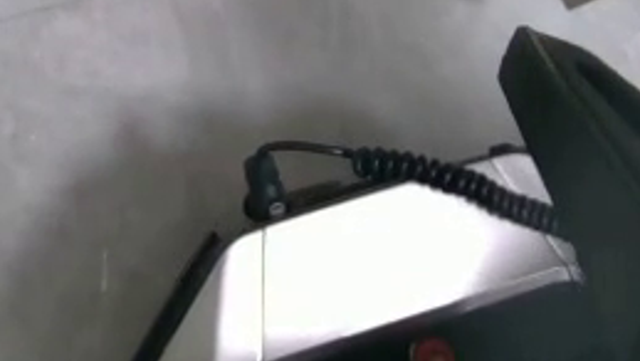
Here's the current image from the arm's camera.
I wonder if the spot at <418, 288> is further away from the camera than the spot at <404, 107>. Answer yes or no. no
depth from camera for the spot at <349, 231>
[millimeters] 567 mm
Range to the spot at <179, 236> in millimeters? 786 mm
